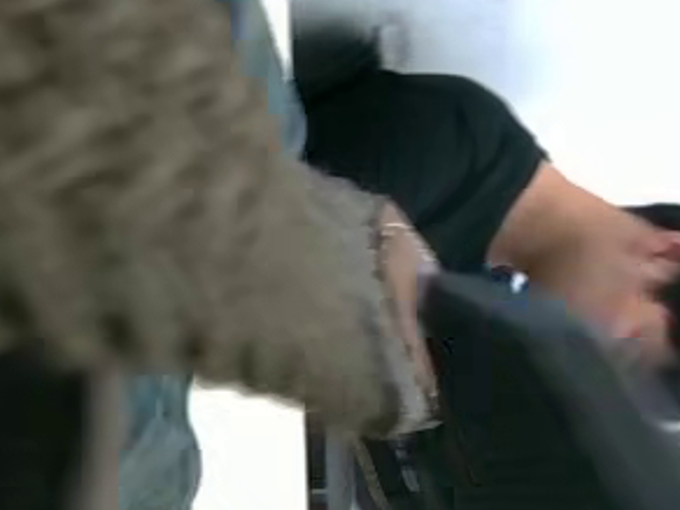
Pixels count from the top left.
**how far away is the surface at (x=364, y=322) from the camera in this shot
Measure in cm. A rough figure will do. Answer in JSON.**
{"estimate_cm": 9}

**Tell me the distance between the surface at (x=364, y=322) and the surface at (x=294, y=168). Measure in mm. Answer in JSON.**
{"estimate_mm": 19}

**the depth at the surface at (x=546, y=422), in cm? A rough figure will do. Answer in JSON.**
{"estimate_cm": 7}

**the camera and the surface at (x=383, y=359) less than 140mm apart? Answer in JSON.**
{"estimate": true}

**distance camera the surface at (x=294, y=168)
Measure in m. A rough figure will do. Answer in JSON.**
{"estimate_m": 0.10}

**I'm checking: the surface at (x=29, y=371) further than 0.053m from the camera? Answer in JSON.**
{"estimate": true}

